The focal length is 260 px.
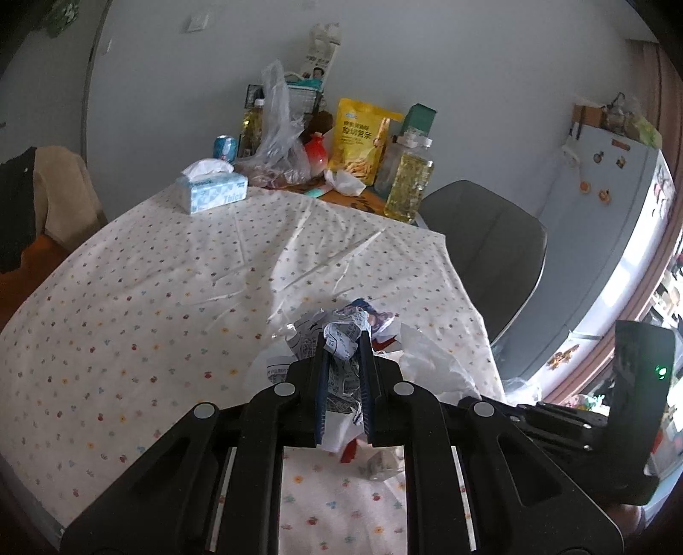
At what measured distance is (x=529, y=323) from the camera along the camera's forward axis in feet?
3.288

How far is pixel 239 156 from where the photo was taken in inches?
29.81

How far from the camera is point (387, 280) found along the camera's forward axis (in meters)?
0.423

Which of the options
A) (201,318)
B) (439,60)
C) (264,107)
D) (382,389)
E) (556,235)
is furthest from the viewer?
(556,235)

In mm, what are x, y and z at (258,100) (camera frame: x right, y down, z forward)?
(-258, -540, 664)

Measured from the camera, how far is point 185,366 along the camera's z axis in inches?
8.29

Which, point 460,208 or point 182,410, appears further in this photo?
point 460,208

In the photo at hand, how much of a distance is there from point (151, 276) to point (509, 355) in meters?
1.410

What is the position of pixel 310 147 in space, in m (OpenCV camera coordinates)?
(-0.092, -0.381, 0.728)

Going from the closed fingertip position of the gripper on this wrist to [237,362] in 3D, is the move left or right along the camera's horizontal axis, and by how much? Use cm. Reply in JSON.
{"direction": "left", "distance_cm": 10.1}

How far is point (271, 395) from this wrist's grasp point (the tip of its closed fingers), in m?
0.061

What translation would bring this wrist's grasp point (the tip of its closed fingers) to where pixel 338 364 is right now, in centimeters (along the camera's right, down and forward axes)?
(-0.1, 0.6, -1.7)

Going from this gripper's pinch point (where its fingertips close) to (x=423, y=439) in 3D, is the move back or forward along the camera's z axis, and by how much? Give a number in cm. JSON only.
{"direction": "back", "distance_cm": 7.5}

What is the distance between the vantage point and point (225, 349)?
9.50 inches

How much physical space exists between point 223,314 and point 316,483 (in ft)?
0.669

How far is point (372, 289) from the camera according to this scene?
392 millimetres

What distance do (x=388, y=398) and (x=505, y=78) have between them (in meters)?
1.254

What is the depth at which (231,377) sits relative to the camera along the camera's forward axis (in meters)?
0.218

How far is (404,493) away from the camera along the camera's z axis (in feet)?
0.526

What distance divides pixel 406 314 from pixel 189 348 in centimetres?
28.1

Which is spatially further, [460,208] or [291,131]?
[460,208]

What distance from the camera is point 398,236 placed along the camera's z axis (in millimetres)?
579

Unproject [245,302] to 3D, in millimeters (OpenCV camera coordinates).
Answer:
(-115, 35, 302)

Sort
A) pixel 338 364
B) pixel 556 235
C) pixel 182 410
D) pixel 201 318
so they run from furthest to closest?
1. pixel 556 235
2. pixel 201 318
3. pixel 182 410
4. pixel 338 364

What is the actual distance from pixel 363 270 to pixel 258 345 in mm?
224

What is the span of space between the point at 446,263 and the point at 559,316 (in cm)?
79.0

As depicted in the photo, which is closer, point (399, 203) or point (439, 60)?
point (399, 203)
